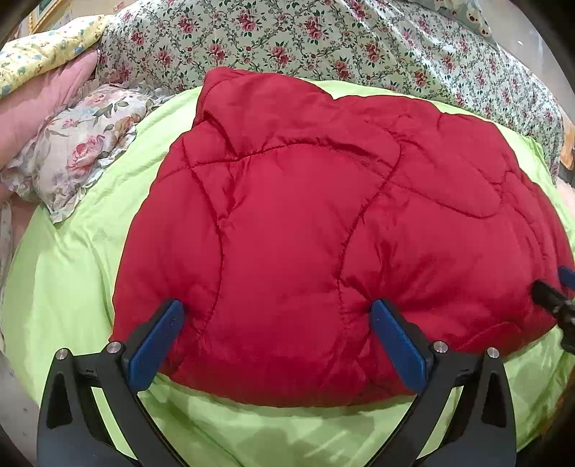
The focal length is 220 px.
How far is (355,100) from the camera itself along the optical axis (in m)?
0.205

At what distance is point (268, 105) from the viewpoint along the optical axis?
165mm

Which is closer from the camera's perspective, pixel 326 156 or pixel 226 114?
pixel 326 156

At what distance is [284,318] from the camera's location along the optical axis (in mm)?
89

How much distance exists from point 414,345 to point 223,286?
8.3 cm

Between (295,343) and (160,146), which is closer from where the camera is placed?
(295,343)

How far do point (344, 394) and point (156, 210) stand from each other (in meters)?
0.145

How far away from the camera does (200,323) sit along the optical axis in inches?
3.62

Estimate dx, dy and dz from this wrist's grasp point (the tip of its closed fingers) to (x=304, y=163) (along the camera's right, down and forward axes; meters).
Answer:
(0.017, -0.079, 0.003)

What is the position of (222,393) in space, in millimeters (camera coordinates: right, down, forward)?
(-30, 86, 95)

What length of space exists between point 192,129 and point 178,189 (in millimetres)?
75

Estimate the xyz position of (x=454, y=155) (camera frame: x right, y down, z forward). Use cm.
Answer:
(15.4, -6.9, 13.7)

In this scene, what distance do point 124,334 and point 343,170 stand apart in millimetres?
167

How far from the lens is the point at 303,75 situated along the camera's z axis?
41.5 centimetres

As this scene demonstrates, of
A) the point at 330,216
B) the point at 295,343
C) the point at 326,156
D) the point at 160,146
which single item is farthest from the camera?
the point at 160,146

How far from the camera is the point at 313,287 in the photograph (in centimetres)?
9.5

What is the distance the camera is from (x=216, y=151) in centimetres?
14.6

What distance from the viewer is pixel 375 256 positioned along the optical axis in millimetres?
99

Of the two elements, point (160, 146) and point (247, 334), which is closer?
point (247, 334)

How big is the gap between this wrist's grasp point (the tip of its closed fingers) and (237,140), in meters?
0.112

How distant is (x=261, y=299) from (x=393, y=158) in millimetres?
129

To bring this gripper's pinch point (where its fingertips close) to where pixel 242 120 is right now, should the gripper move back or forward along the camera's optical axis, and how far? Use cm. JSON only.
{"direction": "forward", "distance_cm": 2.8}

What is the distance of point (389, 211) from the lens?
111mm

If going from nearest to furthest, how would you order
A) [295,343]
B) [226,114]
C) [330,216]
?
[295,343], [330,216], [226,114]

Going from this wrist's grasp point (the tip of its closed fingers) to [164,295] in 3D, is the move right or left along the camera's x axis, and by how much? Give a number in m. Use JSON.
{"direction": "left", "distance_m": 0.057}

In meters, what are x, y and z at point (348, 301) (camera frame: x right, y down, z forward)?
(0.032, 0.030, 0.092)

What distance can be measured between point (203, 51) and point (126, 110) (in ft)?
0.732
